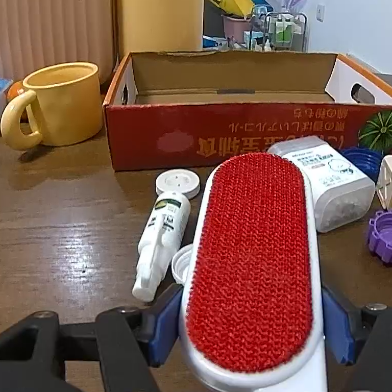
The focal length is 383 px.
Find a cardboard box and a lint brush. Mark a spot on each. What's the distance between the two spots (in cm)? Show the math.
Cardboard box: at (255, 123), depth: about 35.9 cm
Lint brush: at (255, 256), depth: about 14.6 cm
Offset across the image: about 9.3 cm
Depth offset = 35.9 - 14.6 = 21.3 cm
Distance = sqrt(offset across the image^2 + depth offset^2) = sqrt(9.3^2 + 21.3^2) = 23.2 cm
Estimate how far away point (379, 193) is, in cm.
35.3
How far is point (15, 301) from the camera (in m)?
0.221
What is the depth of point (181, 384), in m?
0.189
